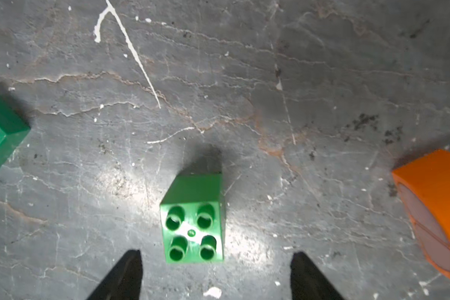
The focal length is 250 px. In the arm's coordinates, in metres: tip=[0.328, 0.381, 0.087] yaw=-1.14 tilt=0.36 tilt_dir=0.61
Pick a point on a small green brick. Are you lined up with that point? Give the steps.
Small green brick: pixel (192, 219)
Spot straight below the gripper: (225, 214)
Gap right in the picture ≈ -0.018 m
Gap up in the picture ≈ -0.003 m
Picture right, in the arm's axes = (cos(yaw), sin(yaw)) = (cos(-1.14), sin(-1.14)) = (0.418, -0.909)
Picture up, in the arm's axes = (-sin(yaw), cos(yaw)) = (0.909, 0.418)
Move = gap right × picture right + gap up × picture up = -0.018 × (0.418, -0.909) + (-0.003) × (0.909, 0.418) = (-0.010, 0.015) m
Target = tip + move = (0.328, 0.381) + (-0.010, 0.015) = (0.318, 0.396) m
Distance to move = √((-0.010)² + 0.015²) = 0.018 m
Lined up (within 0.02 m)? 0.018 < 0.02, so yes
